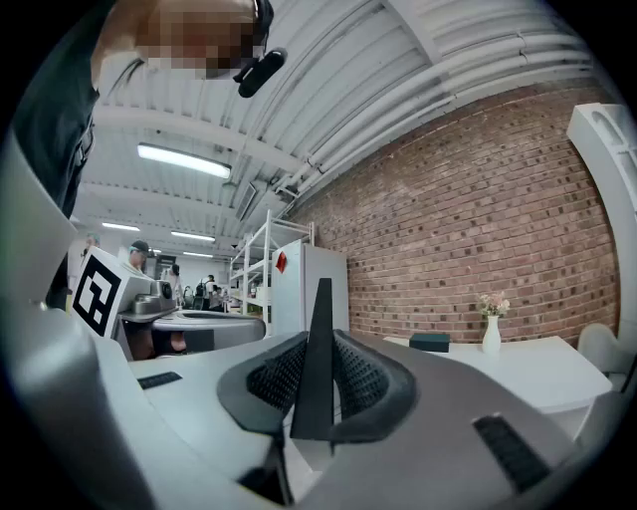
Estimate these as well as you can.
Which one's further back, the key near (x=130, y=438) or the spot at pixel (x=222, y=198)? key not found
